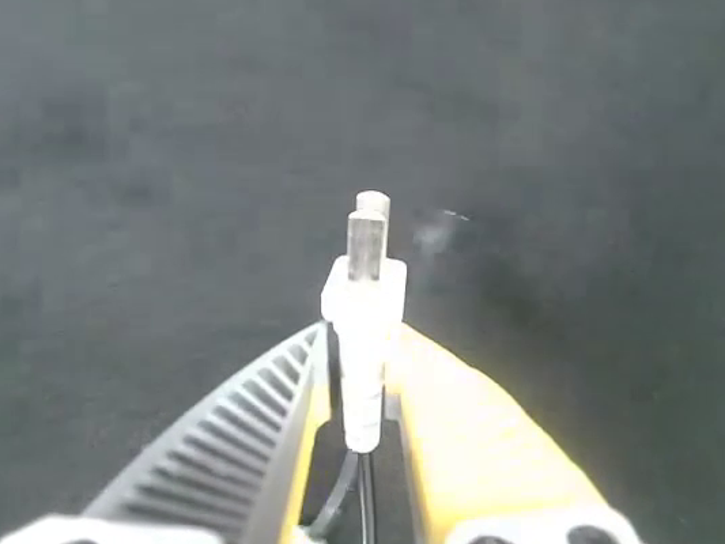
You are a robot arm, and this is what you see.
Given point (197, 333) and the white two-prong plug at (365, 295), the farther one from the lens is point (197, 333).
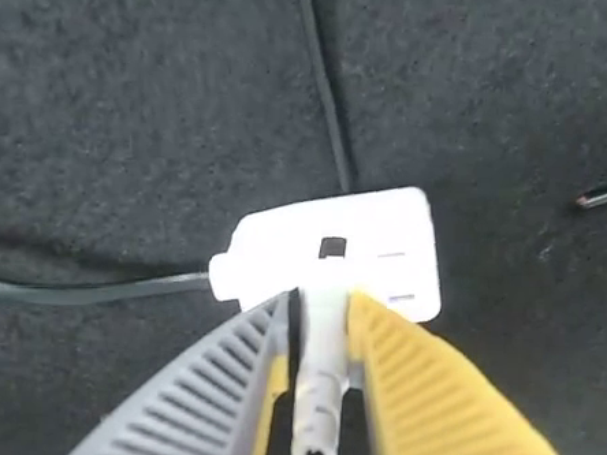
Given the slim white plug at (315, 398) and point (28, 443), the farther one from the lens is point (28, 443).
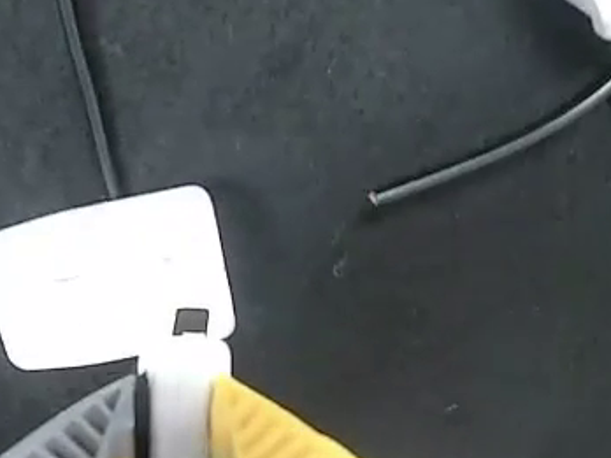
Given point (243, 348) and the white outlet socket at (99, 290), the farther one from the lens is point (243, 348).
